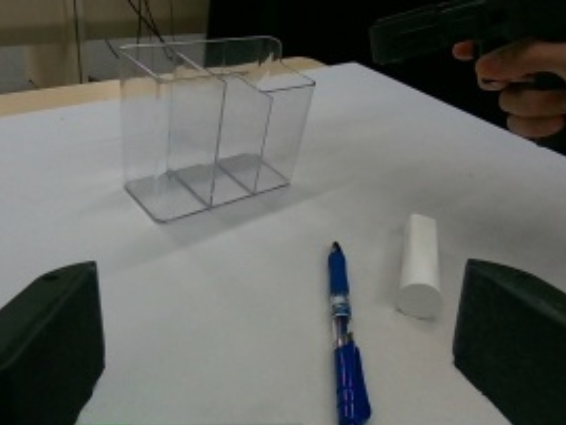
In which direction, left or right, would the short white tube travel across the frame if it were taken away from the middle?
A. left B. right
B
Which half of the photo, left or right, would you crop off to keep the short white tube?
A. left B. right
A
